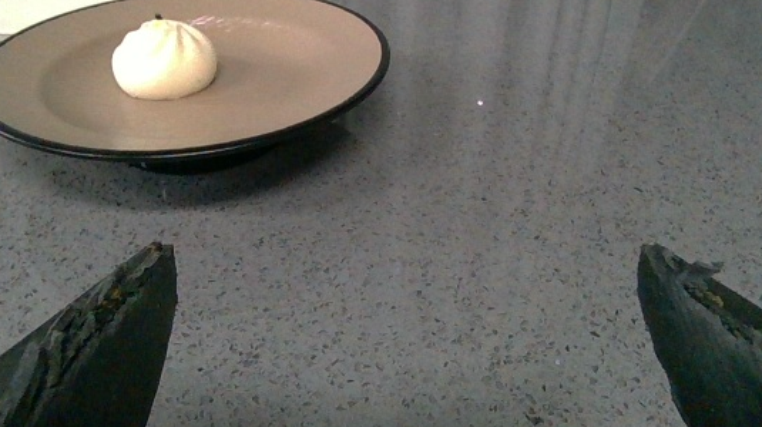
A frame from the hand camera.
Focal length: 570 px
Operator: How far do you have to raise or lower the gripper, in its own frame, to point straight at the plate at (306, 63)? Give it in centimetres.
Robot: Down: 7.2 cm
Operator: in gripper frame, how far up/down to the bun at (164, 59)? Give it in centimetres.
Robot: Down: 5.0 cm
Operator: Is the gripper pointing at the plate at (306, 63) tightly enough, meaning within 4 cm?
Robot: No
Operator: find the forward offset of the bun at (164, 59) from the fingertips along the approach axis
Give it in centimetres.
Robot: 21.2 cm
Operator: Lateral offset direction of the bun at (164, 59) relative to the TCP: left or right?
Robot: Left
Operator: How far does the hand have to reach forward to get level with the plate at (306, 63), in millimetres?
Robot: 257 mm
